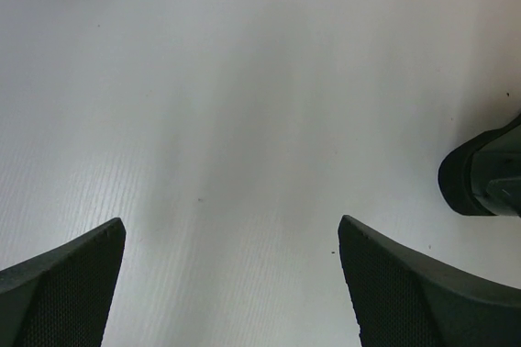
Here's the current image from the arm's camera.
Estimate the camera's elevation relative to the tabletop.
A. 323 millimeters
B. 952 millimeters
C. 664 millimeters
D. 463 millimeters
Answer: A
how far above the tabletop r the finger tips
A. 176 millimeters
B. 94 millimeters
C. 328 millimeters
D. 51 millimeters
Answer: A
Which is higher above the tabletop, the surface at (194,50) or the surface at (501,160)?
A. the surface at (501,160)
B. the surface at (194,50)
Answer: A
